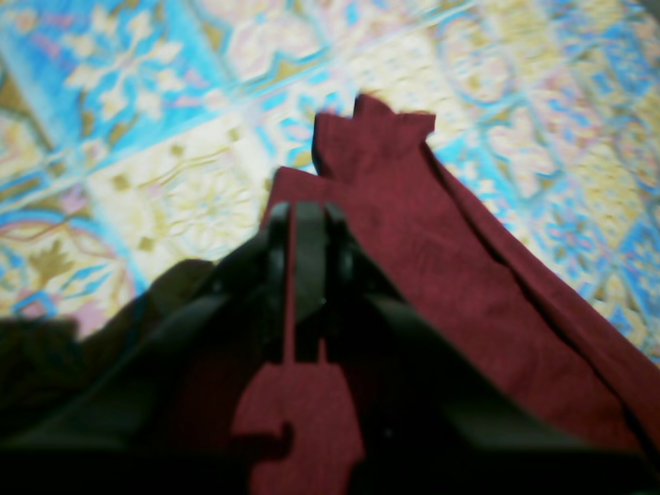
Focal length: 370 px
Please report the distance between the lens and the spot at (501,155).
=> about 12.6in
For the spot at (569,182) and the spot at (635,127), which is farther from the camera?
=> the spot at (635,127)
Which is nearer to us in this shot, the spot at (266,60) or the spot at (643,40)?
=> the spot at (266,60)
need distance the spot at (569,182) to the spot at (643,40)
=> about 12.8in
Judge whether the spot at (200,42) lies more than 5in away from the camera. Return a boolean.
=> true
